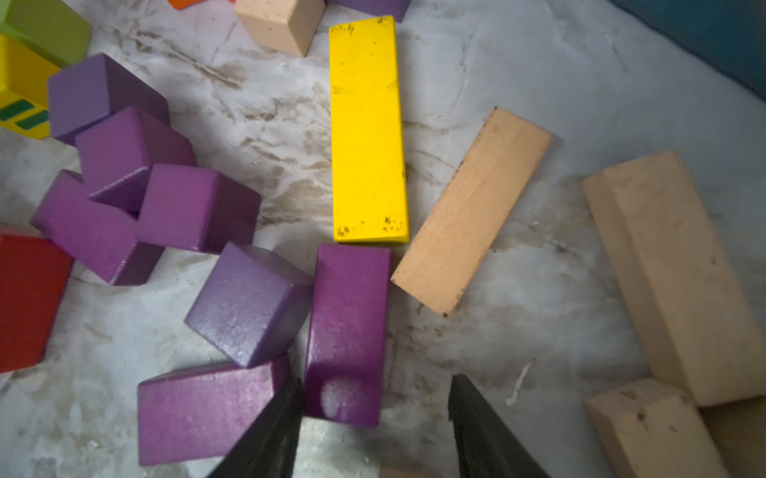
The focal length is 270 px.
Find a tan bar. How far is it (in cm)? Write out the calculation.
Pixel: (472, 207)
Endpoints: (418, 300), (524, 119)
Span in the image = sqrt((524 - 418)^2 + (300 - 119)^2) = 210 px
Actual span ≈ 7.5 cm
Distance from the camera = focal length * actual span / span in the image = 270 * 7.5 / 210 = 9.6 cm
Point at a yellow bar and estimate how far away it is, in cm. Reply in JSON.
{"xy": [367, 128], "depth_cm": 10.9}
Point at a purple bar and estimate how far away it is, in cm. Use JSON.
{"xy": [347, 322], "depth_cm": 10.0}
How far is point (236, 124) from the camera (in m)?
0.135
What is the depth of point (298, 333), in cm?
11.7
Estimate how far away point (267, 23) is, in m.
0.121
